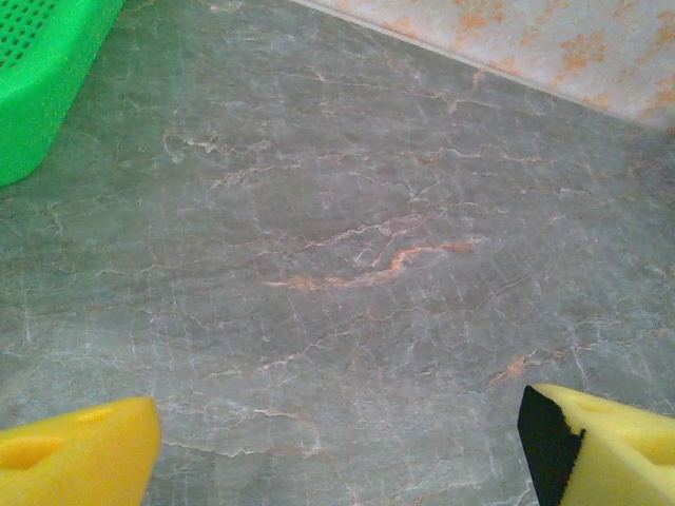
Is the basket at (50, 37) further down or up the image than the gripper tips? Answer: Up
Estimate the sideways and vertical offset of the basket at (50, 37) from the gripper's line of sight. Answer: Left by 0.131 m; up by 0.079 m
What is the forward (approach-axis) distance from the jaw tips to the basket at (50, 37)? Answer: About 0.140 m
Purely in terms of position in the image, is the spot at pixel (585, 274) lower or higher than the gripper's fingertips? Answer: Higher
